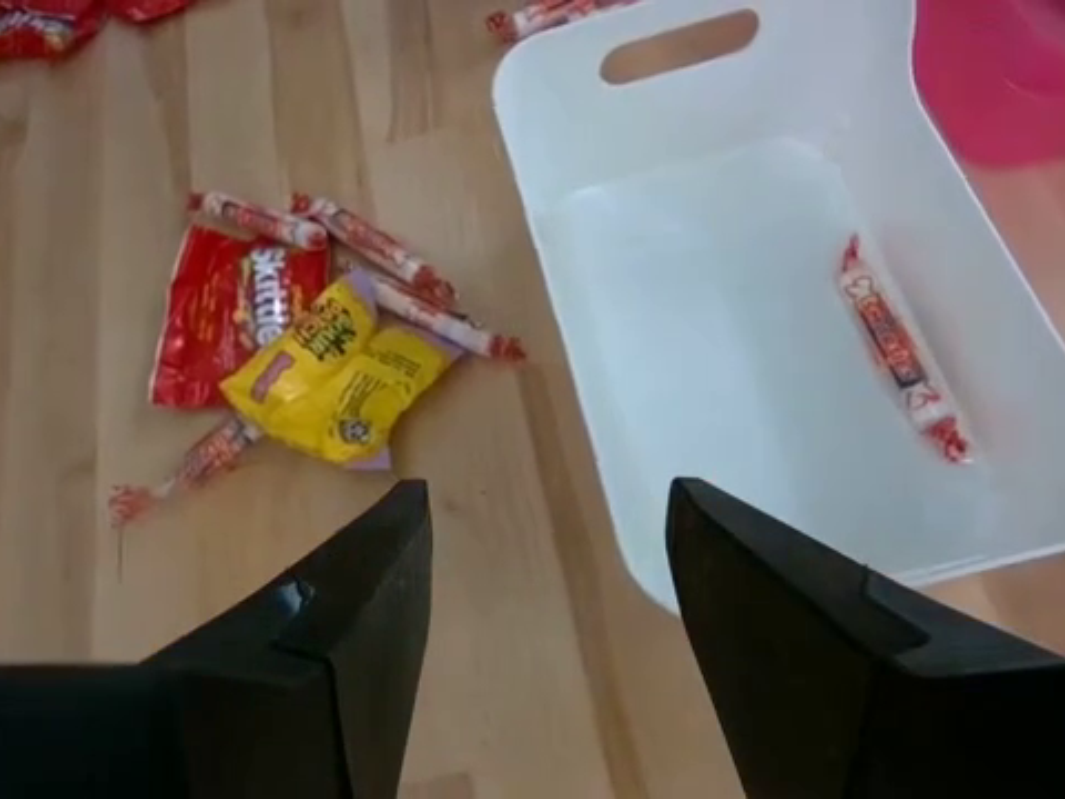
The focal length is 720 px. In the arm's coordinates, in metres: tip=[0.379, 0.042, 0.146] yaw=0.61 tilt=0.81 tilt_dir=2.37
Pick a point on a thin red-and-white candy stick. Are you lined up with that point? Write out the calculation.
Thin red-and-white candy stick: pixel (269, 223)
Where the gripper would land if it went straight down: (619, 632)
Error right in the image: about -0.139 m
Error up in the image: about 0.171 m
Image right, in the arm's axes = (cos(yaw), sin(yaw)) = (cos(0.61), sin(0.61)) = (0.820, 0.573)
Image up, in the arm's axes = (-sin(yaw), cos(yaw)) = (-0.573, 0.820)
Move = error right * image right + error up * image up = -0.139 * (0.820, 0.573) + 0.171 * (-0.573, 0.820) = (-0.212, 0.061) m
Target = tip + move = (0.379, 0.042) + (-0.212, 0.061) = (0.167, 0.103) m
Length of the move = sqrt((-0.212)^2 + 0.061^2) = 0.221 m
Lined up (within 0.02 m)? 0.221 >= 0.02, so no
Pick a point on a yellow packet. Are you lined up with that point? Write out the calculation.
Yellow packet: pixel (293, 365)
Where the gripper would land if it went straight down: (619, 632)
Error right in the image: about -0.112 m
Error up in the image: about 0.094 m
Image right, in the arm's axes = (cos(yaw), sin(yaw)) = (cos(0.61), sin(0.61)) = (0.820, 0.573)
Image up, in the arm's axes = (-sin(yaw), cos(yaw)) = (-0.573, 0.820)
Move = error right * image right + error up * image up = -0.112 * (0.820, 0.573) + 0.094 * (-0.573, 0.820) = (-0.146, 0.013) m
Target = tip + move = (0.379, 0.042) + (-0.146, 0.013) = (0.233, 0.055) m
Length of the move = sqrt((-0.146)^2 + 0.013^2) = 0.147 m
Lined up (within 0.02 m)? 0.147 >= 0.02, so no
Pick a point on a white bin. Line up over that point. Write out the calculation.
White bin: pixel (708, 174)
Where the gripper would land if it went straight down: (619, 632)
Error right in the image: about 0.049 m
Error up in the image: about 0.180 m
Image right, in the arm's axes = (cos(yaw), sin(yaw)) = (cos(0.61), sin(0.61)) = (0.820, 0.573)
Image up, in the arm's axes = (-sin(yaw), cos(yaw)) = (-0.573, 0.820)
Move = error right * image right + error up * image up = 0.049 * (0.820, 0.573) + 0.180 * (-0.573, 0.820) = (-0.063, 0.176) m
Target = tip + move = (0.379, 0.042) + (-0.063, 0.176) = (0.316, 0.218) m
Length of the move = sqrt((-0.063)^2 + 0.176^2) = 0.187 m
Lined up to begin with (within 0.02 m)? 0.187 >= 0.02, so no
